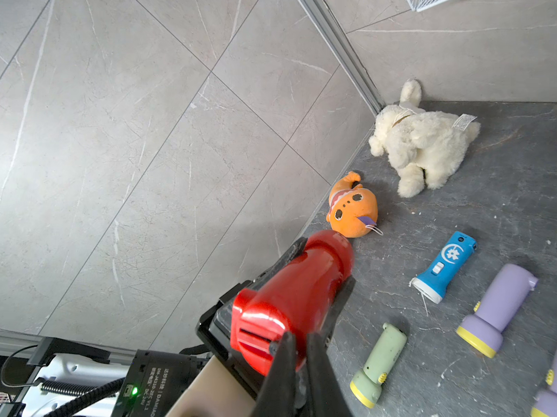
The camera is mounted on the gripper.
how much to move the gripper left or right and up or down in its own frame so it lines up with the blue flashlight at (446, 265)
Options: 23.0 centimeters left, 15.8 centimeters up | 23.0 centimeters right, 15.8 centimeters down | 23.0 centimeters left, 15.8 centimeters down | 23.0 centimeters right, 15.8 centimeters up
23.0 centimeters right, 15.8 centimeters down
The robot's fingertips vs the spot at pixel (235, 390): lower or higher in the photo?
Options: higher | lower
higher
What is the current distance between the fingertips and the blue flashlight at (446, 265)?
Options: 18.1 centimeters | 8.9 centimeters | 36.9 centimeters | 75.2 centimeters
36.9 centimeters
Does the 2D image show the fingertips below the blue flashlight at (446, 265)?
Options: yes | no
yes
